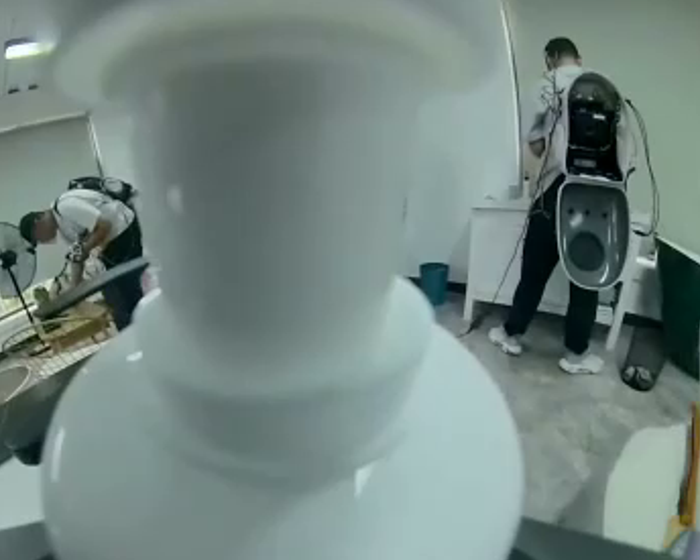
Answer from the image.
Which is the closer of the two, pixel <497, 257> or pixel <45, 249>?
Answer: pixel <497, 257>
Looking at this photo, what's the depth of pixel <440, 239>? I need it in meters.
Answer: 2.51 m
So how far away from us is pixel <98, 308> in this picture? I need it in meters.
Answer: 1.74 m
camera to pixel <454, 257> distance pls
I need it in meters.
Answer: 2.49 m
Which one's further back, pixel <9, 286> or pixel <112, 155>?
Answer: pixel <112, 155>
